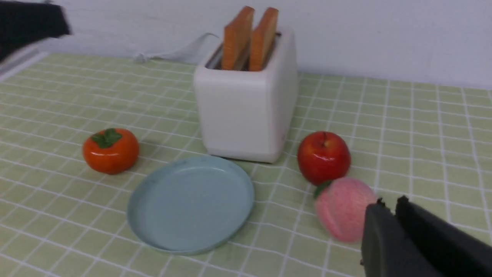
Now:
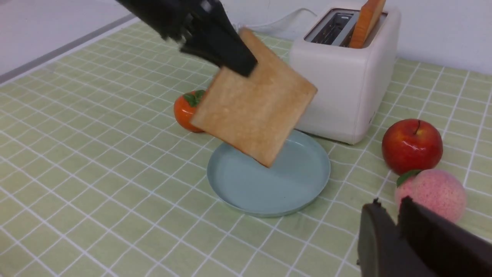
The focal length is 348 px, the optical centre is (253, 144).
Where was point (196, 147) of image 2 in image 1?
[114, 190]
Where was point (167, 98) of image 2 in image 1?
[76, 141]
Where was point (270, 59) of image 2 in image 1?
moved
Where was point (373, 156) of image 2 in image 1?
[293, 171]
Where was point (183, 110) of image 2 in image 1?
[93, 152]
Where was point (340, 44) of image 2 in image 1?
[241, 68]
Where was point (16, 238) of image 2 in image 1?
out of view
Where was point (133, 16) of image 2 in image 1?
[31, 54]
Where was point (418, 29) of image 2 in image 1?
[317, 45]
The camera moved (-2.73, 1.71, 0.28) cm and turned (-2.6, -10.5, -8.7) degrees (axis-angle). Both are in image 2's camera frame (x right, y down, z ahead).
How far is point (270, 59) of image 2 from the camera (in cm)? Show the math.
In image 1: it moved, so can't triangulate
Depth by eye ≈ 37.3 cm
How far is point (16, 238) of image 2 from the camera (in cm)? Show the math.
In image 1: out of view, so can't triangulate
Depth by eye ≈ 49.4 cm
